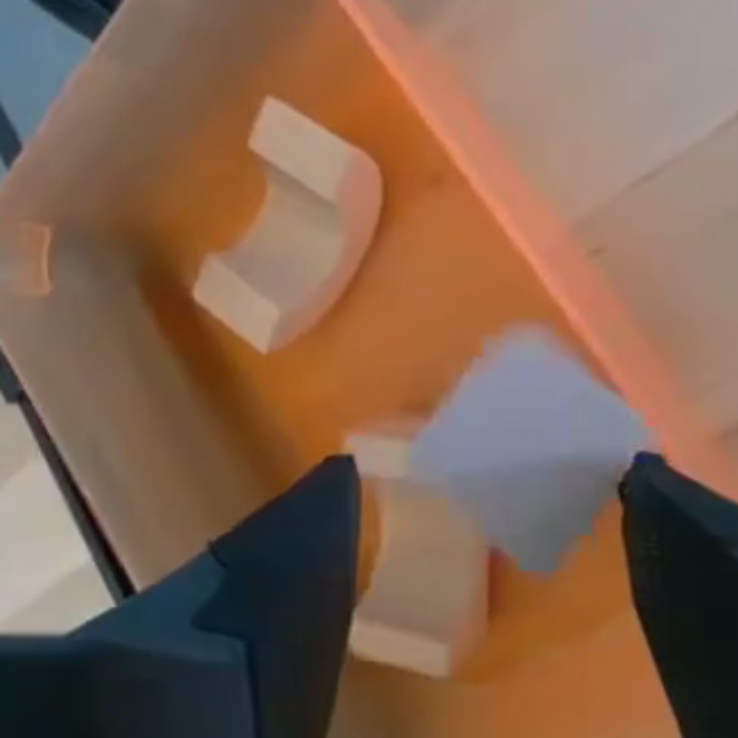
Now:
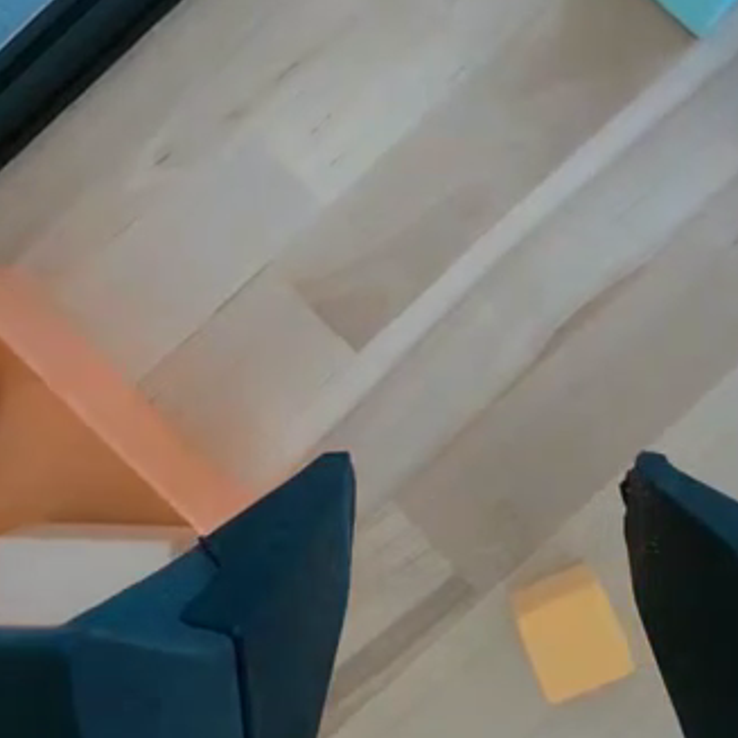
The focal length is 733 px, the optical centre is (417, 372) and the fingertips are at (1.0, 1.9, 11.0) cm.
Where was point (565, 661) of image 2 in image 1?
out of view
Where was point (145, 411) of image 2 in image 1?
[587, 265]
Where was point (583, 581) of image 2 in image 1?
out of view
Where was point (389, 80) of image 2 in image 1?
out of view
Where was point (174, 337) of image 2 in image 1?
[645, 155]
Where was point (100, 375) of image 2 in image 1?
[532, 199]
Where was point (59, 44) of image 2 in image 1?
out of view
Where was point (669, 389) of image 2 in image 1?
out of view
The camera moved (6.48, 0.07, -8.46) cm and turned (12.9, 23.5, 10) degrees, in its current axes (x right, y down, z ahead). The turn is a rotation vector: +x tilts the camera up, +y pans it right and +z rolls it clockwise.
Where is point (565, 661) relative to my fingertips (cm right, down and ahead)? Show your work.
Match in image 1: out of view, so can't triangulate
Depth ≈ 23.1 cm
Right of the camera = (x - centre x) × depth / focal length = (565 - 417) × 23.1 / 733 = 4.7 cm
Down from the camera = (y - centre y) × depth / focal length = (661 - 372) × 23.1 / 733 = 9.1 cm
Offset = (right, down, depth) - fingertips = (4.7, 9.1, 23.1) - (1.0, 1.9, 11.0) = (3.7, 7.2, 12.1) cm
If I closed now, would that point be between the fingertips? no
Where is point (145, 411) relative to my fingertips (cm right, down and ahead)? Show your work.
Match in image 1: (587, 265)
Lens distortion: small
Without the rotation = (587, 265) rotated by (-12.9, -23.5, -10) degrees = (276, 432)
Parallax in x = 276 - 145 = 131 px
Pixels from centre = 276 - 417 = -141 px
Depth = (focal length × move right - pixels from centre × move ahead) / parallax = (733 × 6.48 - (-141) × (-8.46)) / 131 = (4749.84 - 1192.86) / 131 = 3556.98 / 131 = 27.2 cm
Right of the camera = (x - centre x) × depth / focal length = (145 - 417) × 27.2 / 733 = -10.1 cm
Down from the camera = (y - centre y) × depth / focal length = (411 - 372) × 27.2 / 733 = 1.4 cm
Offset = (right, down, depth) - fingertips = (-10.1, 1.4, 27.2) - (1.0, 1.9, 11.0) = (-11.1, -0.5, 16.2) cm
If I closed now, would that point be between the fingertips? no
